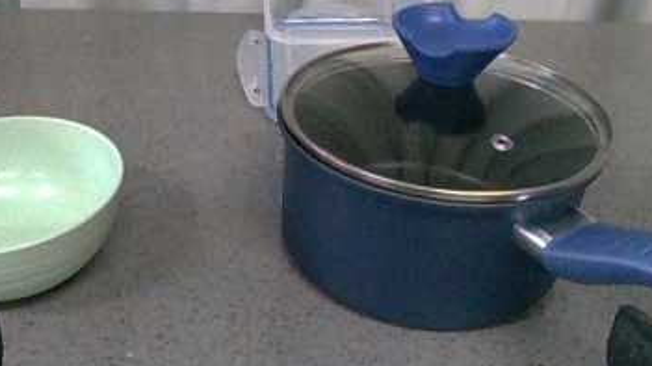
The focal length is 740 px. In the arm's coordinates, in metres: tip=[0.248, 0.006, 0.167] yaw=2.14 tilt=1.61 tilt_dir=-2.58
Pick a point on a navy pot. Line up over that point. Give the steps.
Navy pot: pixel (444, 203)
Spot straight below the gripper: below the image
Offset right in the image ≈ 0.083 m
Offset up in the image ≈ 0.197 m
Image right, in the arm's axes = (cos(yaw), sin(yaw)) = (cos(2.14), sin(2.14)) = (-0.539, 0.842)
Image up, in the arm's axes = (-sin(yaw), cos(yaw)) = (-0.842, -0.539)
Move = offset right × image right + offset up × image up = 0.083 × (-0.539, 0.842) + 0.197 × (-0.842, -0.539) = (-0.211, -0.036) m
Goal = tip + move = (0.248, 0.006) + (-0.211, -0.036) = (0.037, -0.030) m
Length of the move = √((-0.211)² + (-0.036)²) = 0.214 m
Already lined up (within 0.02 m)? 0.214 ≥ 0.02, so no
